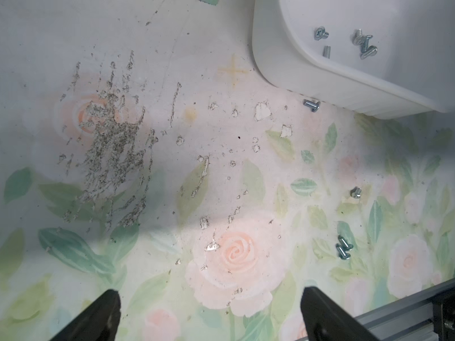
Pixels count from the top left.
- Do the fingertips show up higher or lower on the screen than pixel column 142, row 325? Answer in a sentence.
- The fingertips are higher in the camera image.
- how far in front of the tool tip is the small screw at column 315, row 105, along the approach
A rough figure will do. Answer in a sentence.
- It's 0.17m.
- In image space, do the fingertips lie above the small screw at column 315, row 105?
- No.
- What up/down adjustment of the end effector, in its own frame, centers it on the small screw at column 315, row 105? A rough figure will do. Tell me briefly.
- 0.06m up in the tool frame.
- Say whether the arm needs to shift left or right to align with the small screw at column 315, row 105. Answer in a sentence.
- It's right for the small screw at column 315, row 105.
